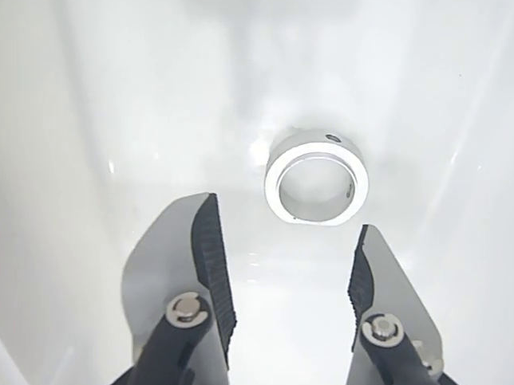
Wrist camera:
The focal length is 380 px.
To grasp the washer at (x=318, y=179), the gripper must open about 4.7 cm.
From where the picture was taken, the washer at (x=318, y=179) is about 18.7 cm away.
